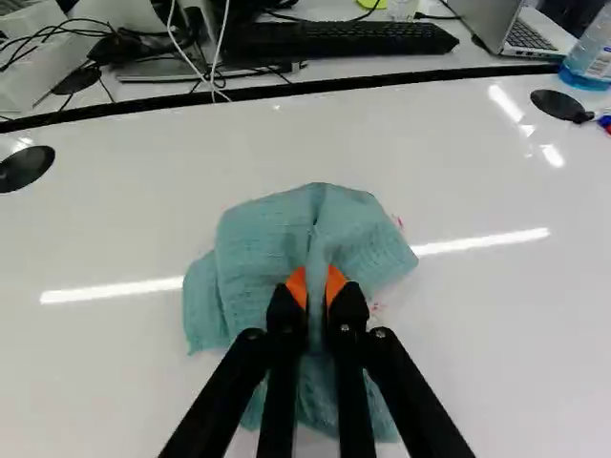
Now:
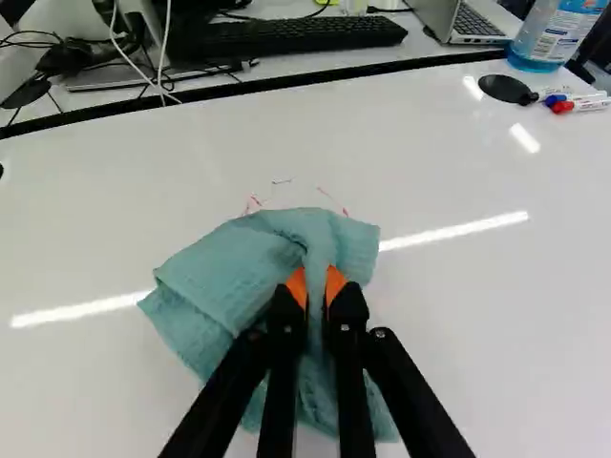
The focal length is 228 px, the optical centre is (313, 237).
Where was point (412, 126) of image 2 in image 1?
[464, 137]
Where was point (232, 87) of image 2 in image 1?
[281, 87]
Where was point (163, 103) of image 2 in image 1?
[213, 100]
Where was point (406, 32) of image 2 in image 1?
[457, 41]
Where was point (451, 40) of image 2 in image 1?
[502, 52]
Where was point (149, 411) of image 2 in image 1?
hidden
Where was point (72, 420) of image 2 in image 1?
[126, 412]
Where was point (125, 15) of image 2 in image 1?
[184, 10]
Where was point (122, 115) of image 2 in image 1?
[173, 109]
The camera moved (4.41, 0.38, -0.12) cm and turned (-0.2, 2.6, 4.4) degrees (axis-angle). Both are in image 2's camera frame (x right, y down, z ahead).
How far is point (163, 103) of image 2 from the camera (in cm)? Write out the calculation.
Match in image 1: (213, 100)
Lens distortion: small
Corrected for the turn = (213, 100) rotated by (0.2, -2.6, -4.4) degrees = (190, 105)
Parallax in x = 190 − 163 = 27 px
Pixels from centre = 190 − 313 = -123 px
Depth = (focal length × move right − pixels from centre × move ahead) ÷ parallax = (228 × 4.41 − (-123) × (-0.12)) ÷ 27 = (1005.48 − 14.76) ÷ 27 = 990.72 ÷ 27 = 36.7 cm
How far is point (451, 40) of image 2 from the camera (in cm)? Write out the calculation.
Match in image 1: (502, 52)
Lens distortion: too large to triangulate
Depth by eye ≈ 42.7 cm
